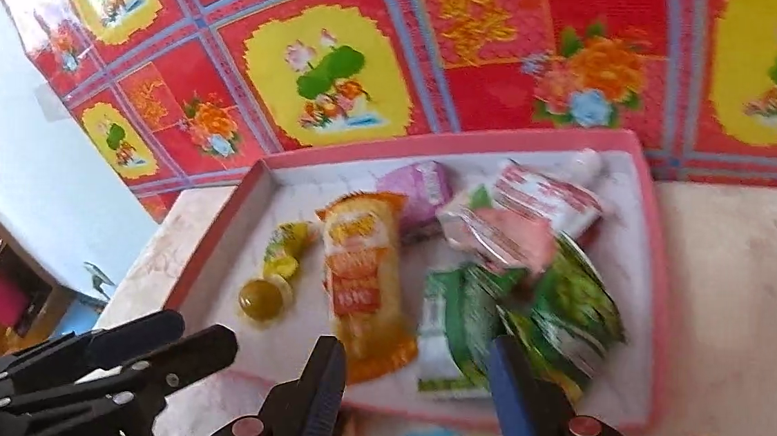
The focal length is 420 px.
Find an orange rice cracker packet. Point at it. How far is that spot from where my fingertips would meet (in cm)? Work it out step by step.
Where the fingertips would meet: at (423, 352), depth ≈ 12.9 cm
Orange rice cracker packet: at (374, 330), depth ≈ 20.2 cm
Forward = object depth - fingertip depth = 20.2 - 12.9 = 7.3 cm
Right of the fingertips ≈ -2.3 cm
Down from the fingertips ≈ 0.9 cm
Total distance = √(forward² + right² + down²) = √(7.3² + (-2.3)² + 0.9²) = 7.7 cm
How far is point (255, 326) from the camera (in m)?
0.249
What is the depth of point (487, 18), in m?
0.201
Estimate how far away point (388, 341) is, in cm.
20.4
